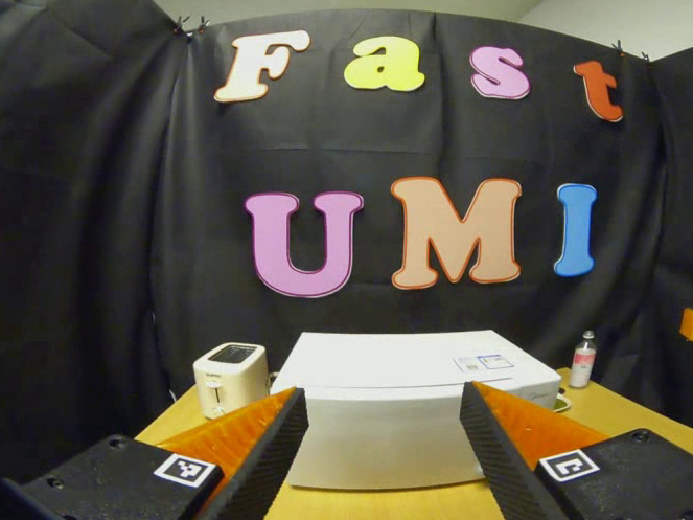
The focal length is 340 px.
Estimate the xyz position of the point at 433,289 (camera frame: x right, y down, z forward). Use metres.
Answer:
(0.209, 0.083, 0.789)

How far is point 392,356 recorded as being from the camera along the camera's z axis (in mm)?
487

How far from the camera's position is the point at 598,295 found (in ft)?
2.465

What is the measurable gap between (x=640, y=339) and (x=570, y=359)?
1.078 ft

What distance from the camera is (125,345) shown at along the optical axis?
67.2 centimetres

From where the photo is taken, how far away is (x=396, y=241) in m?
0.785

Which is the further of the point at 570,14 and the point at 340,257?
the point at 570,14

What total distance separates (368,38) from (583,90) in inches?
28.32

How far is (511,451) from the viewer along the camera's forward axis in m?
0.082

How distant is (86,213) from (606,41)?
2159mm

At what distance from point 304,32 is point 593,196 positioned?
1.041 metres

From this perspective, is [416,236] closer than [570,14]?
Yes

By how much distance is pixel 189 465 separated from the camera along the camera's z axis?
7.3 cm

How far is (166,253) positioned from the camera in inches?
31.37

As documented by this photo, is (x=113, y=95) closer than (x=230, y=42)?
Yes

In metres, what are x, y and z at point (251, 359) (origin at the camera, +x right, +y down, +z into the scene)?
(-0.195, 0.230, 0.634)

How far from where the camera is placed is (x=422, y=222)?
0.769 metres

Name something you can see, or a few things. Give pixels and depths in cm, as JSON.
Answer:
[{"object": "small bottle", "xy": [582, 359], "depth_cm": 64.4}, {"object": "microwave oven", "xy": [408, 410], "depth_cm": 35.8}]
